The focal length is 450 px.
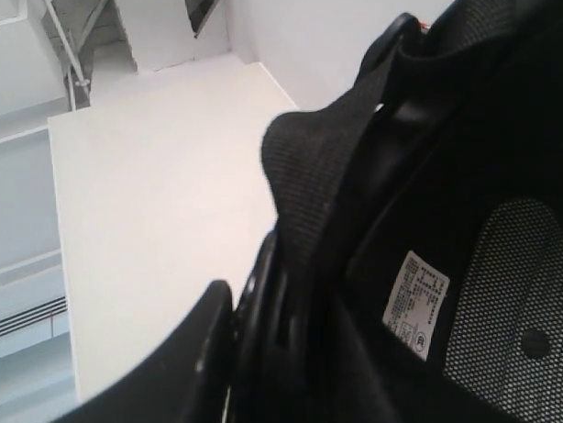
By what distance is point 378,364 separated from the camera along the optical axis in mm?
79

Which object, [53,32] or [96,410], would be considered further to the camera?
[53,32]

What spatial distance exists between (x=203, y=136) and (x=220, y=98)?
21.1cm

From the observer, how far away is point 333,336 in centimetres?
9.9

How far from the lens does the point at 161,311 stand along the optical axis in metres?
1.12

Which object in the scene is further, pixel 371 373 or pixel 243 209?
pixel 243 209

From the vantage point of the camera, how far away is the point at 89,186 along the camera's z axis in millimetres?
1441

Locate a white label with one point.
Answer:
(415, 305)

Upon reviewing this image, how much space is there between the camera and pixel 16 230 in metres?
2.48

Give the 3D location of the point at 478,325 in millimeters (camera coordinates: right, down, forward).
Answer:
(77, 44, 182)

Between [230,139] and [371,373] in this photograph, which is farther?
[230,139]

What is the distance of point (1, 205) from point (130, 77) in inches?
42.56

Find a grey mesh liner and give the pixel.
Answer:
(509, 291)

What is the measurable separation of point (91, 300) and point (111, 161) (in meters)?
0.52

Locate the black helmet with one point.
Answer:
[462, 144]

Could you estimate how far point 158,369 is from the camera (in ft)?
0.25

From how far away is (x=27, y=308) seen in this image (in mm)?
2866

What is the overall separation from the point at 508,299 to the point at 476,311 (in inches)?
0.53

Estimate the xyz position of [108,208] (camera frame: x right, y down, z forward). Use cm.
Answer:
(-52.1, -0.9, 136.6)

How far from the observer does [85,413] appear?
0.06m
